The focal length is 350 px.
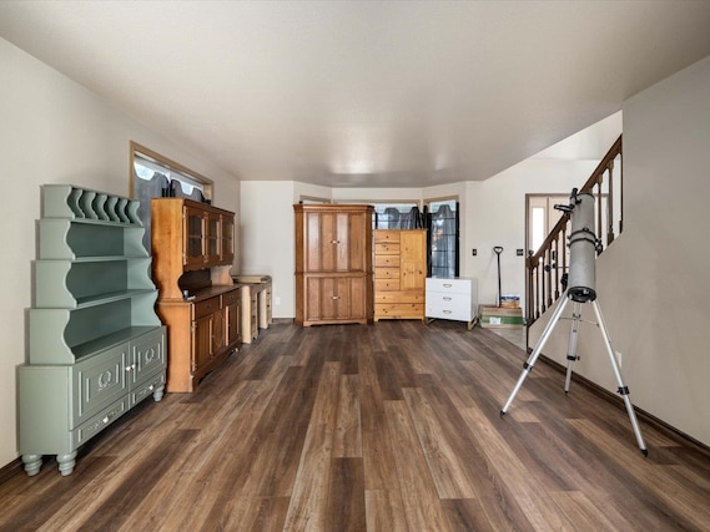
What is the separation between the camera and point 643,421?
2471mm

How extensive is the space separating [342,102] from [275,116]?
25.6 inches

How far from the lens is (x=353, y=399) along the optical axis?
283 cm

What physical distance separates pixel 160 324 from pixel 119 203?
1.00 m

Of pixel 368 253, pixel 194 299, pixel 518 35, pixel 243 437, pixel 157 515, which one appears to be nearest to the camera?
pixel 157 515

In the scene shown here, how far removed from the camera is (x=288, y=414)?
2577 mm

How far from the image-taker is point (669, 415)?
2.31 metres

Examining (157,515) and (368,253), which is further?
(368,253)

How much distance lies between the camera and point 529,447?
2.12 metres

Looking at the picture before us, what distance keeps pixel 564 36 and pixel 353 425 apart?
104 inches

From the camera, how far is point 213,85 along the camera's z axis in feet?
7.90

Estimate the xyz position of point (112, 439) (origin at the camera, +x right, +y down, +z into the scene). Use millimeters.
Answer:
(-1576, 1128, 2246)

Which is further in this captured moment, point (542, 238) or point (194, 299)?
point (542, 238)

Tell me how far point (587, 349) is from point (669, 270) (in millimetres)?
1039

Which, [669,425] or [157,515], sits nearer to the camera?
[157,515]

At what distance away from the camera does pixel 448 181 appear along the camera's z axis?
6016mm

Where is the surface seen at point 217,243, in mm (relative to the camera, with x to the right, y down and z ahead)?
(-1542, -251, 3886)

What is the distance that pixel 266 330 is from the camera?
210 inches

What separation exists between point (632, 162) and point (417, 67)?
1824mm

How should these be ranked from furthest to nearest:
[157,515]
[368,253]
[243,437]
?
[368,253]
[243,437]
[157,515]

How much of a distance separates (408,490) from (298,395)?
4.61ft

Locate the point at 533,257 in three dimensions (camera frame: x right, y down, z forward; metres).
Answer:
(2.11, -0.10, 4.15)

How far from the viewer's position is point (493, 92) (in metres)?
2.56
